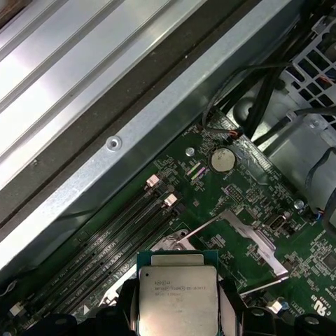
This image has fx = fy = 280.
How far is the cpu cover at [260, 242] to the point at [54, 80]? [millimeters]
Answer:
236 mm
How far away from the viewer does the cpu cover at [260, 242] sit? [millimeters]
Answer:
230 mm
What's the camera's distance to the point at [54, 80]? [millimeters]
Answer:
259 mm
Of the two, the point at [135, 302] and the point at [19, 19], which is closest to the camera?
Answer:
The point at [135, 302]
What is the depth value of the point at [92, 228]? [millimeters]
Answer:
230 mm
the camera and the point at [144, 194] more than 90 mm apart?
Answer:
Yep
